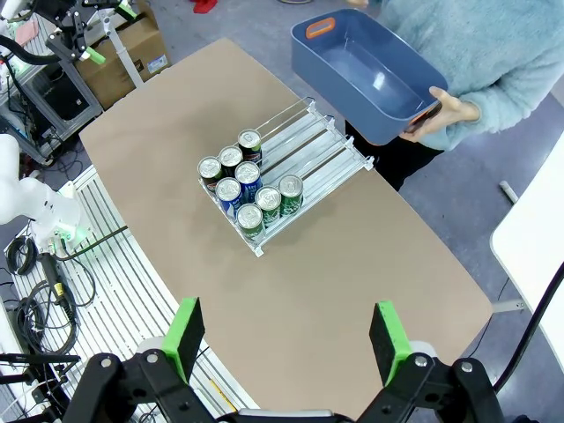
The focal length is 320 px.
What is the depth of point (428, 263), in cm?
72.3
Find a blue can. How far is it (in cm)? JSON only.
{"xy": [227, 189], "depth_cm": 63.3}
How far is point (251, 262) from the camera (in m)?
0.731
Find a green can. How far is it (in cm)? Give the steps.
Location: (249, 215)
Opposite edges: (238, 225), (263, 221)
Size in pixels = sqrt((263 - 238)^2 + (225 - 221)^2) = 25 px
Real size: about 4.8 cm
Depth = focal length * real size / size in pixels = 320 * 4.8 / 25 = 61.4 cm
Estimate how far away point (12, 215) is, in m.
0.604
